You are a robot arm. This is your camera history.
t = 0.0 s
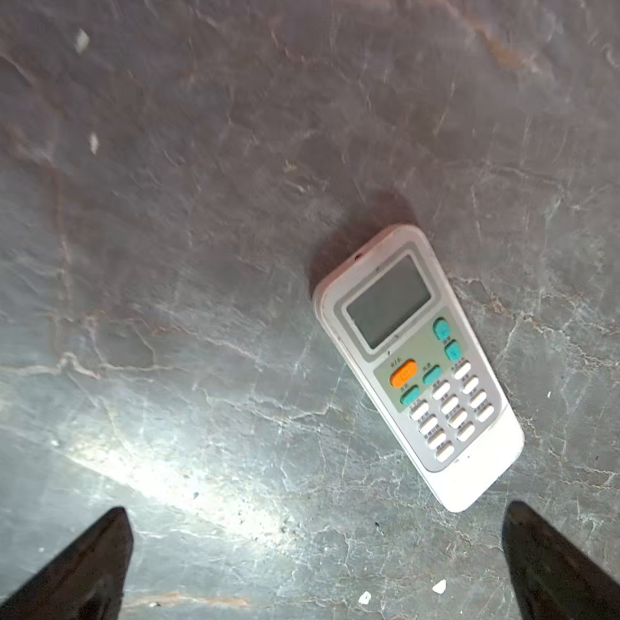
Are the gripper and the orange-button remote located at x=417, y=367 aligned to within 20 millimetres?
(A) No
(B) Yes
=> A
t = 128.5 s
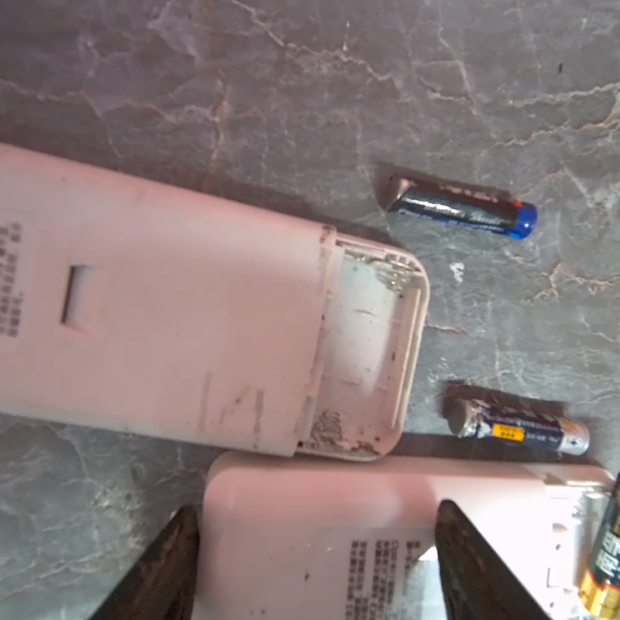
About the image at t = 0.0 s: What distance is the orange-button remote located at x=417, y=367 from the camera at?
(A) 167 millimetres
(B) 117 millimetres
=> A
